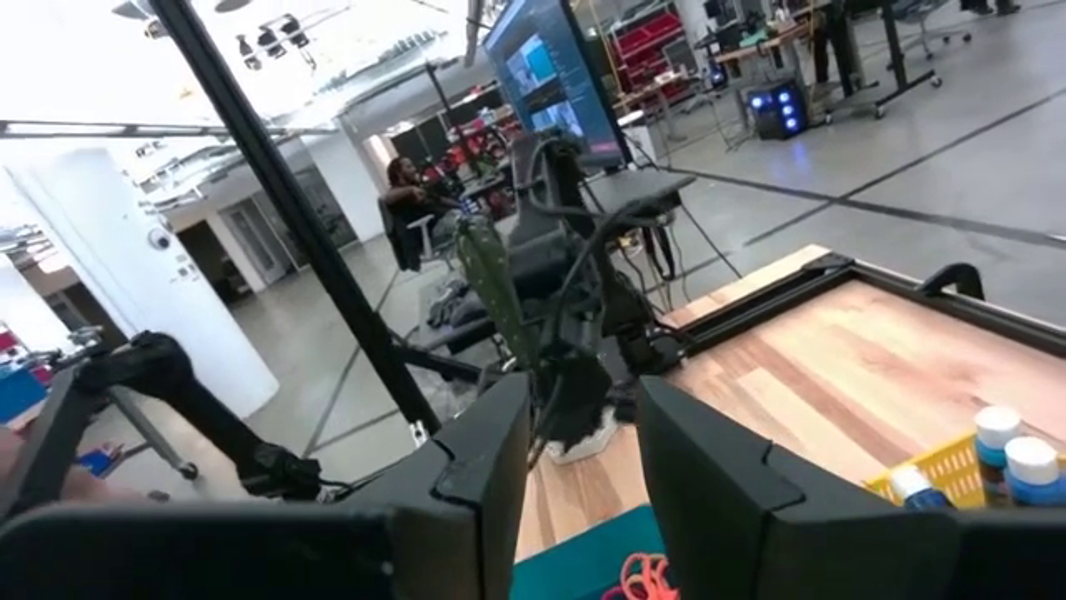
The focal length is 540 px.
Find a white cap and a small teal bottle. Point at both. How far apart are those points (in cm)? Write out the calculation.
White cap: pixel (1030, 452), depth ≈ 38.7 cm
Small teal bottle: pixel (911, 485), depth ≈ 44.2 cm
Gap across the image ≈ 6.3 cm
Depth gap = 44.2 - 38.7 = 5.5 cm
Total distance = √(gap across the image² + depth gap²) = √(6.3² + 5.5²) = 8.4 cm
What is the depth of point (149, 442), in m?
3.58
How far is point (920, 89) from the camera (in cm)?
452.1
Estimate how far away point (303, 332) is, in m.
5.48
